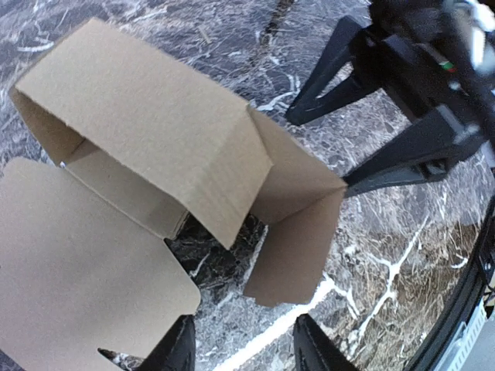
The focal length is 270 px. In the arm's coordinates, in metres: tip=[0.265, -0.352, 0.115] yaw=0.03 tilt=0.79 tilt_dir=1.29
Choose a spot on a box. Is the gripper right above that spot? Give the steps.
Box: at (157, 144)
Going straight down, the gripper lands at: (205, 301)
Error right in the picture ≈ -0.038 m
Error up in the picture ≈ 0.070 m
Picture right, in the arm's axes = (cos(yaw), sin(yaw)) = (cos(0.03), sin(0.03)) = (1.000, 0.030)
Picture up, in the arm's axes = (-sin(yaw), cos(yaw)) = (-0.030, 1.000)
Move = error right × picture right + error up × picture up = -0.038 × (1.000, 0.030) + 0.070 × (-0.030, 1.000) = (-0.040, 0.069) m
Target = tip + move = (0.265, -0.352) + (-0.040, 0.069) = (0.225, -0.283) m
Distance to move = √((-0.040)² + 0.069²) = 0.080 m
Lined up (within 0.02 m)? 0.080 ≥ 0.02, so no
